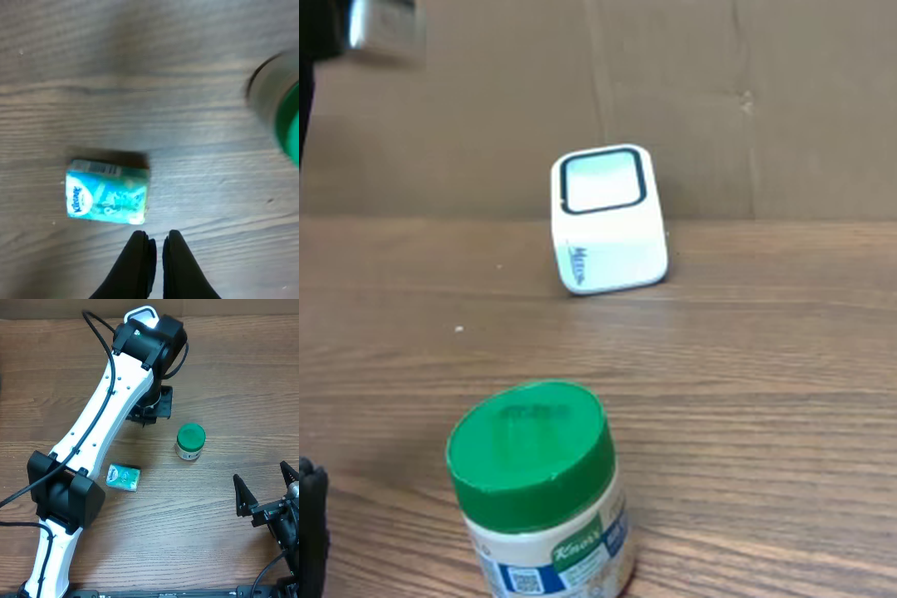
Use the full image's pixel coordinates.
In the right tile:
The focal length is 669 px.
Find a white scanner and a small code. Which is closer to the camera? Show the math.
White scanner: pixel (610, 218), depth ~ 53.9 cm
Small code: pixel (532, 580), depth ~ 25.7 cm
Comparison: 25.7 < 53.9
Closer: small code
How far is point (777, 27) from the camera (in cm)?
57.1
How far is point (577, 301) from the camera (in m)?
0.55
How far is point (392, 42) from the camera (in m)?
0.30
